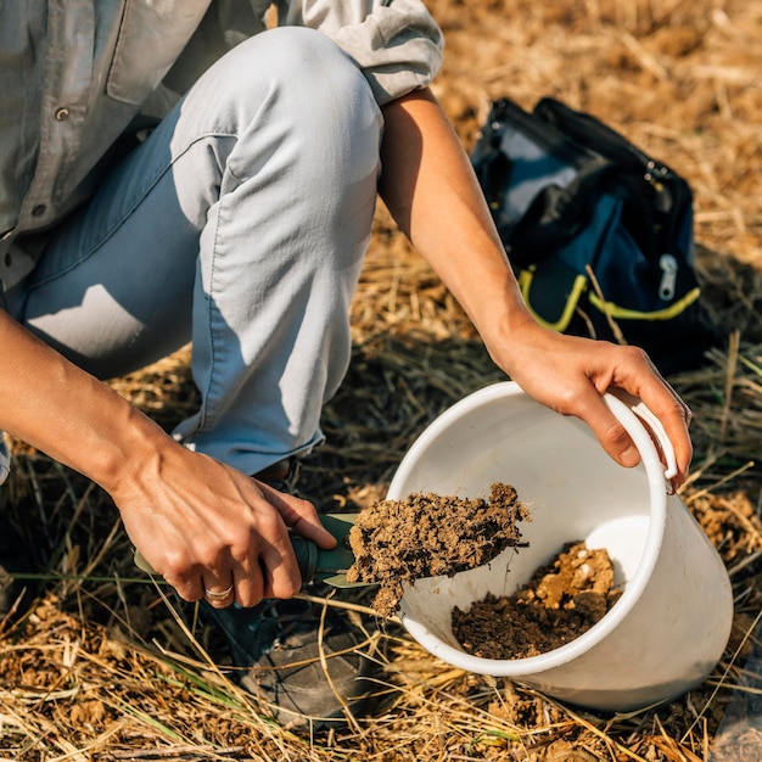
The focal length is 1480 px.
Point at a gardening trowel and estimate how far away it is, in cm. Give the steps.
Pixel: (313, 555)
Edge pixels: (138, 565), (349, 550)
Apparent span = √((349 − 138)² + (565 − 550)²) = 212 px
Actual span ≈ 17.6 cm
Depth = focal length × actual span / apparent span = 1480 × 17.6 / 212 = 122.9 cm
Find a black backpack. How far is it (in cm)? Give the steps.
Pixel: (595, 231)
Edge pixels: (493, 102), (698, 363)
Apparent span = √((698 − 493)² + (363 − 102)²) = 332 px
Actual span ≈ 39.7 cm
Depth = focal length × actual span / apparent span = 1480 × 39.7 / 332 = 177.0 cm
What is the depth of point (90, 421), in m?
1.14
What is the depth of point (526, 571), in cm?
146.2
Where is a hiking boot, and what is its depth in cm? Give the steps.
Pixel: (296, 645)
Edge pixels: (255, 475), (323, 726)
Apparent span = √((323 − 255)² + (726 − 475)²) = 260 px
Actual span ≈ 24.6 cm
Depth = focal length × actual span / apparent span = 1480 × 24.6 / 260 = 140.0 cm
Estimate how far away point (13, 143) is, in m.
1.27
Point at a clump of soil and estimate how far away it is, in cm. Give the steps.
Pixel: (430, 538)
Edge pixels: (348, 570), (526, 508)
Apparent span = √((526 − 348)² + (570 − 508)²) = 188 px
Actual span ≈ 15.8 cm
Depth = focal length × actual span / apparent span = 1480 × 15.8 / 188 = 124.4 cm
